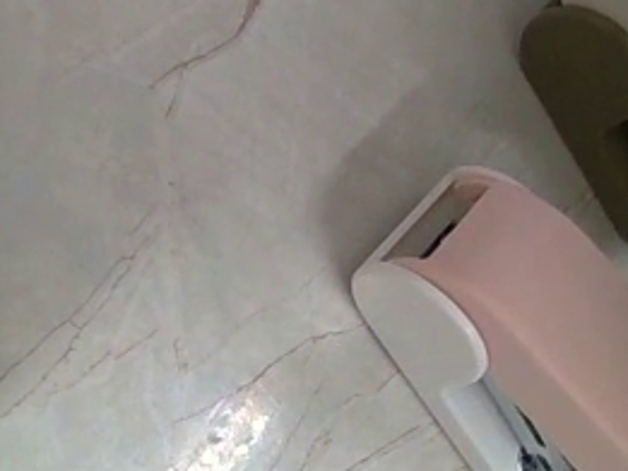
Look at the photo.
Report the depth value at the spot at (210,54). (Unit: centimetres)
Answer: About 15.0 cm.
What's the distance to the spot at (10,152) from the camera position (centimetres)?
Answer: About 13.3 cm.
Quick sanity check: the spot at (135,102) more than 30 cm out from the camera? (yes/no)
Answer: No.
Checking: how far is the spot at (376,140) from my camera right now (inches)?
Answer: About 6.6 in.
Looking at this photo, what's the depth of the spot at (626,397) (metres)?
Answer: About 0.149 m.
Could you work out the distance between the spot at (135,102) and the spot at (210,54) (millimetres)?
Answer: About 15 mm.
